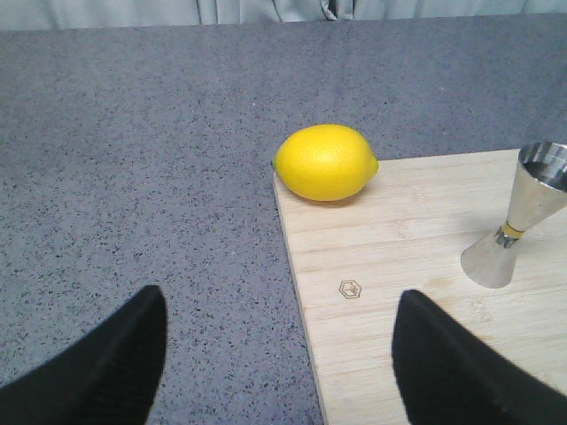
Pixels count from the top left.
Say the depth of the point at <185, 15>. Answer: 637 mm.
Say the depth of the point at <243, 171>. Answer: 450 mm.
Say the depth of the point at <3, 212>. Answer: 399 mm.
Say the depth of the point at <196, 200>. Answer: 421 mm.
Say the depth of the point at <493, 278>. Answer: 348 mm.
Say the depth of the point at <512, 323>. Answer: 332 mm.
